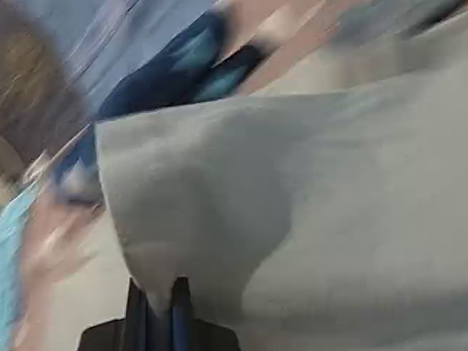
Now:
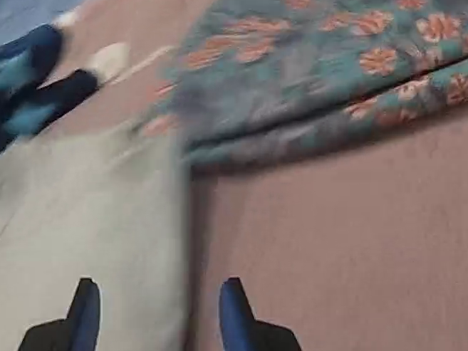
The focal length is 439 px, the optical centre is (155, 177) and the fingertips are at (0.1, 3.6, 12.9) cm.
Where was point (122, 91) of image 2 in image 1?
[299, 41]
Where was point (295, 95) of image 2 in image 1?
[422, 9]
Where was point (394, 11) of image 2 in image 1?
out of view
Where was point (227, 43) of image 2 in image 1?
out of view
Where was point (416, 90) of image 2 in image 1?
out of view
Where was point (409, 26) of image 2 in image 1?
out of view
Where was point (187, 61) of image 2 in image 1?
[344, 2]
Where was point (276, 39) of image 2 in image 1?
out of view
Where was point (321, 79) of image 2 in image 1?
out of view
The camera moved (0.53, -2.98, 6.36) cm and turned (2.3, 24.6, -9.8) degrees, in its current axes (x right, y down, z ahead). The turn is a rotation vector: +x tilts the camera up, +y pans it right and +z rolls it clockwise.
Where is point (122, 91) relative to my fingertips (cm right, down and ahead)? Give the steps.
Match in image 1: (299, 41)
Lens distortion: too large to triangulate
Depth by eye ≈ 30.8 cm
Right of the camera = (x - centre x) × depth / focal length = (122 - 155) × 30.8 / 439 = -2.3 cm
Down from the camera = (y - centre y) × depth / focal length = (91 - 177) × 30.8 / 439 = -6.0 cm
Offset = (right, down, depth) - fingertips = (-2.3, -6.0, 30.8) - (0.1, 3.6, 12.9) = (-2.4, -9.6, 17.9) cm
Between the fingers? no
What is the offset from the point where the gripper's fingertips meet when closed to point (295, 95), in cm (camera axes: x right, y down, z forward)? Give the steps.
Match in image 1: (422, 9)
Lens distortion: too large to triangulate
Depth by eye ≈ 17.7 cm
Right of the camera ≈ 5.9 cm
Down from the camera ≈ -3.5 cm
Offset = (right, down, depth) - fingertips = (5.9, -3.5, 17.7) - (0.1, 3.6, 12.9) = (5.8, -7.1, 4.8) cm
Between the fingers? no
